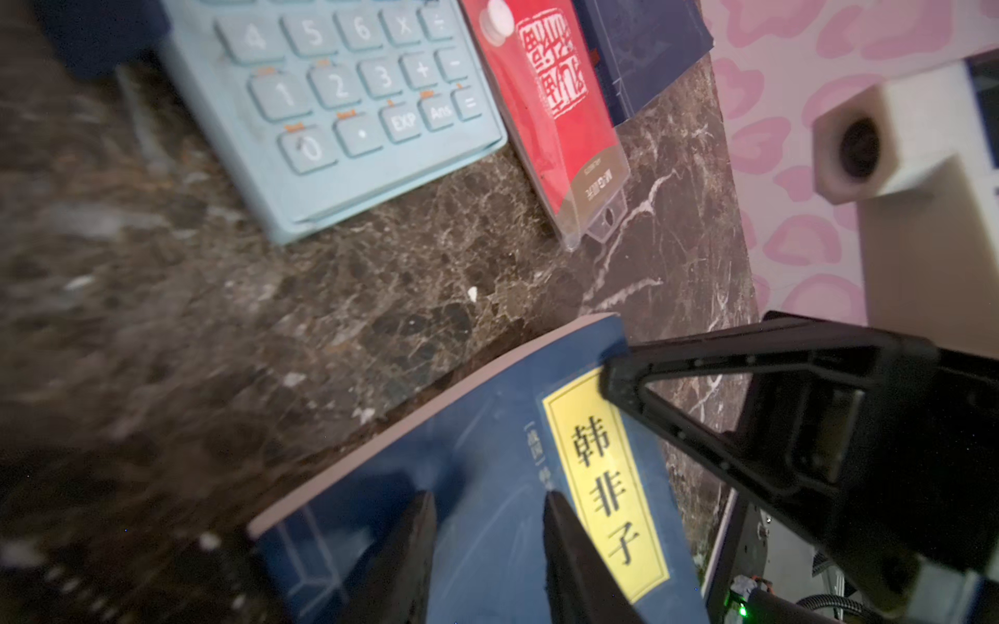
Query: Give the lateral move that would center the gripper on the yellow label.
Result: right 1.5 inches
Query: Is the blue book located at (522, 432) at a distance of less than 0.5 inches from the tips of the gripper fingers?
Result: no
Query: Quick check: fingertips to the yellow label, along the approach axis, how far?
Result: 1.6 inches
